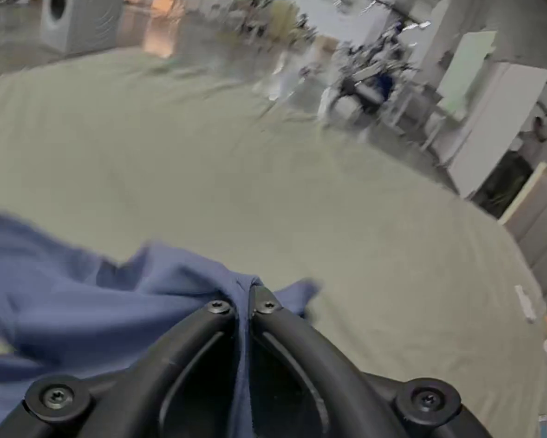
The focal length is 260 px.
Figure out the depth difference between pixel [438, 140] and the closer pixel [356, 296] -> Around 3.26 meters.
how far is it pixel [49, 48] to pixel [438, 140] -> Around 5.21 meters.
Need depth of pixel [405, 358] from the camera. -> Around 0.34 meters.
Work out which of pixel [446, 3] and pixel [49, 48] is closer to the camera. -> Pixel [49, 48].
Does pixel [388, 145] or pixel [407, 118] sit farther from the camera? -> Pixel [407, 118].
